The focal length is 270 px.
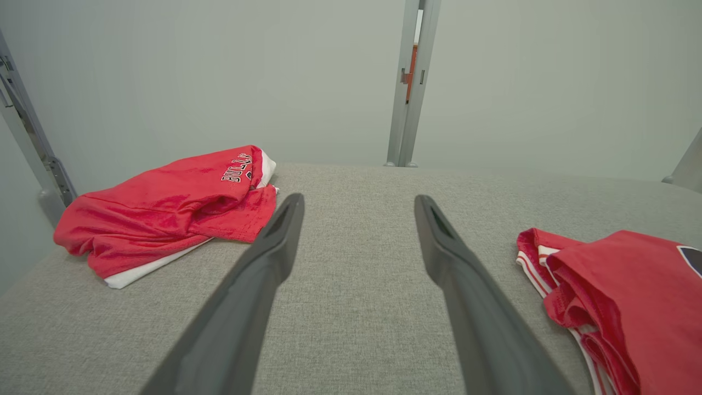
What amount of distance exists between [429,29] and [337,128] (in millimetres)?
331

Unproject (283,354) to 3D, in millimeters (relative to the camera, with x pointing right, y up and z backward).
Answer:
(-49, -120, -191)

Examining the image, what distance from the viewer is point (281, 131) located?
0.744 metres

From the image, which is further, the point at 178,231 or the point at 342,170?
the point at 342,170

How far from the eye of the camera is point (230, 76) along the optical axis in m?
0.667

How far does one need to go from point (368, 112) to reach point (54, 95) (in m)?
0.824

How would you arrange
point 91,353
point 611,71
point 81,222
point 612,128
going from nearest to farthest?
1. point 91,353
2. point 81,222
3. point 611,71
4. point 612,128

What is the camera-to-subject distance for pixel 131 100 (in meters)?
0.676

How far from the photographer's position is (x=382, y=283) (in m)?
0.244

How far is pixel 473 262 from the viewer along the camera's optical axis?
0.243 ft

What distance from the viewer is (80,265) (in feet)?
0.826

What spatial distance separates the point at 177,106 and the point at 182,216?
0.564m

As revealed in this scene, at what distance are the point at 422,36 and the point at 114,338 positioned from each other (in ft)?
2.478

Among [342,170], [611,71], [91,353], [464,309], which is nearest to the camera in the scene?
[464,309]

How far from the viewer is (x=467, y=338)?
0.205ft

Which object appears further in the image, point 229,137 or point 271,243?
point 229,137

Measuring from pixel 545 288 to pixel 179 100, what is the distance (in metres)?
0.833

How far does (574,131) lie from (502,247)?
74.0 cm

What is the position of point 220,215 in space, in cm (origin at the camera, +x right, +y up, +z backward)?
(-14.4, -3.0, -29.3)

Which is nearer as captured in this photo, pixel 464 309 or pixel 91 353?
pixel 464 309

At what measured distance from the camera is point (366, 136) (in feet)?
2.505

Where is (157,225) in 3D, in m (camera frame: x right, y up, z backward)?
(-0.197, -0.037, -0.266)

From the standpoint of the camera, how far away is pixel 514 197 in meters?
0.389
